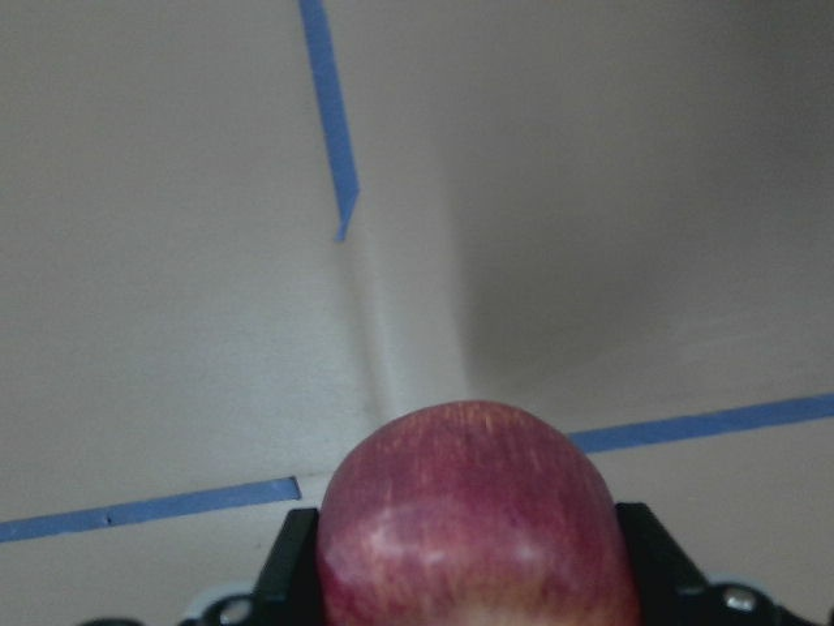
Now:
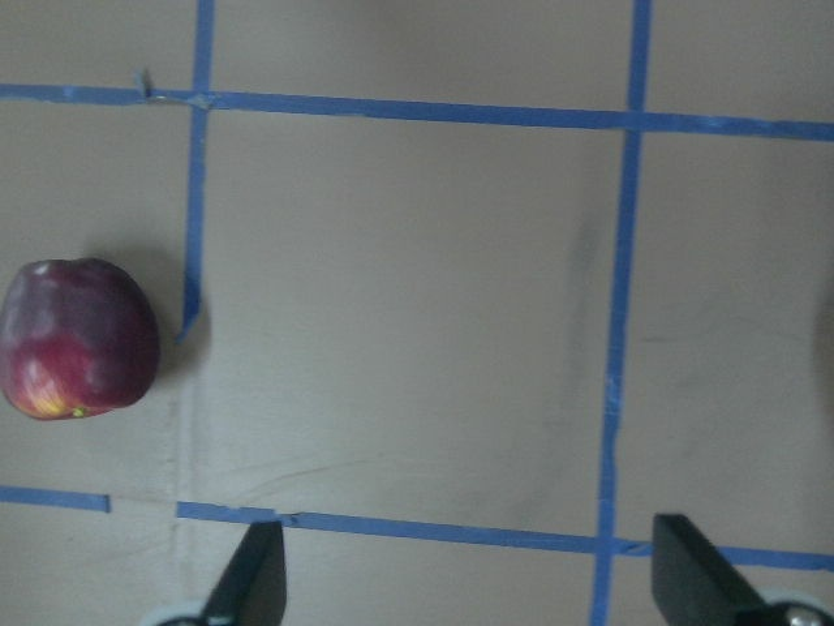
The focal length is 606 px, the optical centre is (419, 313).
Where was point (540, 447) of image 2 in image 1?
out of view
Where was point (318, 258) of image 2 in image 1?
[509, 59]
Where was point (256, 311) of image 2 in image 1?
[435, 164]
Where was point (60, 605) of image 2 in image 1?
out of view
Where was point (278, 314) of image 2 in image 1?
[468, 161]
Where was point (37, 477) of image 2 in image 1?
[193, 476]
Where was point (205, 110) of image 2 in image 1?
out of view
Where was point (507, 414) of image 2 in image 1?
out of view
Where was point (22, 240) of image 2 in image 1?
[84, 158]
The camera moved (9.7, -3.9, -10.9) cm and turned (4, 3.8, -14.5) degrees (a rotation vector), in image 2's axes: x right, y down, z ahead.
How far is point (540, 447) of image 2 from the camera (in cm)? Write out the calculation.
Match in image 1: out of view, so can't triangulate
Depth by eye ≈ 34.4 cm
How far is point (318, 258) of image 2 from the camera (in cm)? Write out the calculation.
Match in image 1: (509, 59)
Lens distortion: small
Without the rotation = (509, 59) rotated by (-4, -3.8, 14.5) degrees = (520, 134)
Parallax in x = 520 − 318 = 202 px
Pixels from centre = 520 − 419 = 101 px
Depth = (focal length × move right − pixels from centre × move ahead) ÷ parallax = (606 × 9.7 − 101 × (-10.9)) ÷ 202 = (5878.2 − (-1100.9)) ÷ 202 = 6979.1 ÷ 202 = 34.6 cm
